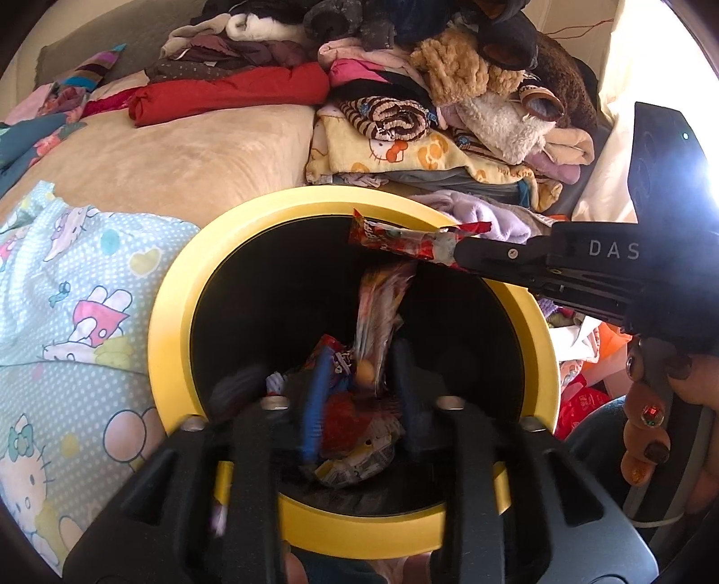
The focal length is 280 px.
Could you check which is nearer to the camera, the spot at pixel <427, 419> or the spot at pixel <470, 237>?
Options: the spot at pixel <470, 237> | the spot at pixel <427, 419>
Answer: the spot at pixel <427, 419>
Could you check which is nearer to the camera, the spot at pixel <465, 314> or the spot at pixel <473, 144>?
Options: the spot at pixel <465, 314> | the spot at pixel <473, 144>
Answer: the spot at pixel <465, 314>
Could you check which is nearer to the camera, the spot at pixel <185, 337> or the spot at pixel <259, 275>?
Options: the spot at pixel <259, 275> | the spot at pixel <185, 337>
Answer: the spot at pixel <185, 337>
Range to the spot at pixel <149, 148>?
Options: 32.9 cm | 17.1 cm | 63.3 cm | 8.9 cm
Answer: 32.9 cm
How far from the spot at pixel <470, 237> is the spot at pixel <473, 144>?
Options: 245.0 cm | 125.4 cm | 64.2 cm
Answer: 64.2 cm
